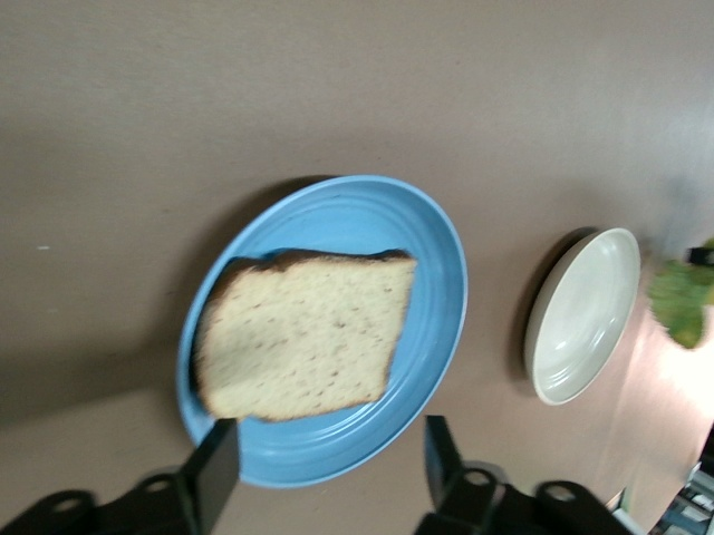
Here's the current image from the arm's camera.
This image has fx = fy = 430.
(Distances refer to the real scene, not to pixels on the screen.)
Prompt: dist the spot at [228, 153] to the spot at [156, 483]?
Response: Around 15.3 cm.

Prompt: Find which of the spot at [478, 372] and the spot at [638, 363] lies farther from the camera.
Response: The spot at [638, 363].

Prompt: Which is the more distant of the spot at [156, 483] and the spot at [297, 25]?
Response: The spot at [297, 25].

Prompt: Estimate depth: the spot at [107, 226].
Response: Around 19.1 cm.

Prompt: Which is closer to the camera if you compare the spot at [228, 153] and the spot at [635, 450]?
Response: The spot at [228, 153].

Prompt: Roughly how far is the spot at [635, 450] from the spot at [478, 372] in the actual scene?
Response: Around 64.4 cm.

